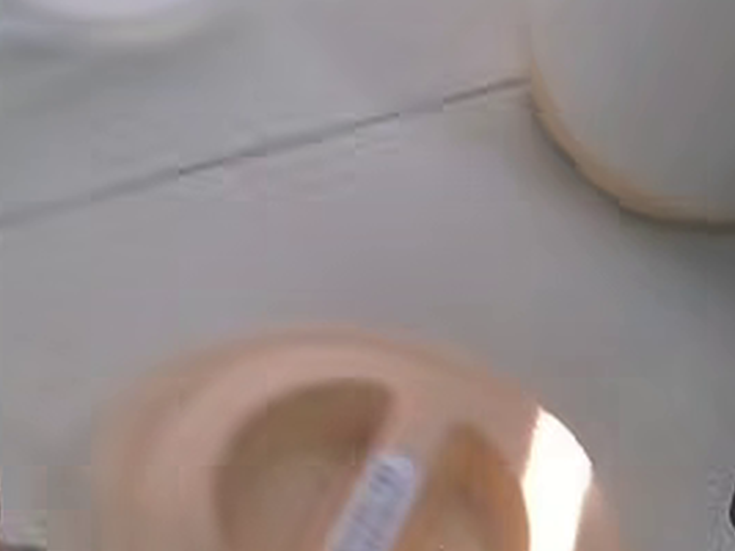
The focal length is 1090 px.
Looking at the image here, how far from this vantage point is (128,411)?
0.28m

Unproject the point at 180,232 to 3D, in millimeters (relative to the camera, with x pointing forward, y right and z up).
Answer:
(346, -60, 14)

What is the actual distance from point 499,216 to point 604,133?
4.9 centimetres

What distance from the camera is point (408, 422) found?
28.8 cm

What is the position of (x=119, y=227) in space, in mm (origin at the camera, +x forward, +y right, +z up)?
(342, -79, 15)

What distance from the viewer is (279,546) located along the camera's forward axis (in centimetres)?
26.0

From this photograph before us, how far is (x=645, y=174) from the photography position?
40.1 centimetres

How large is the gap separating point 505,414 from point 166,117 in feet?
0.56

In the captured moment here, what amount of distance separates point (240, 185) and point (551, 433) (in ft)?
0.46

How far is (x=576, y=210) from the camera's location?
15.85 inches

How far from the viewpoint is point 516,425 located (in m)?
0.30

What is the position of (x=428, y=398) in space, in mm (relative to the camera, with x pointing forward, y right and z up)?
(295, 16, -33)

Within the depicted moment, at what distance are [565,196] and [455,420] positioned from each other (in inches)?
5.55

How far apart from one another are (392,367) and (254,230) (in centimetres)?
8.2

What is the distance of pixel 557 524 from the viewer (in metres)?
0.28

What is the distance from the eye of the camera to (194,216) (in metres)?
0.35

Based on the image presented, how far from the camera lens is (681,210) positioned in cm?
40.4
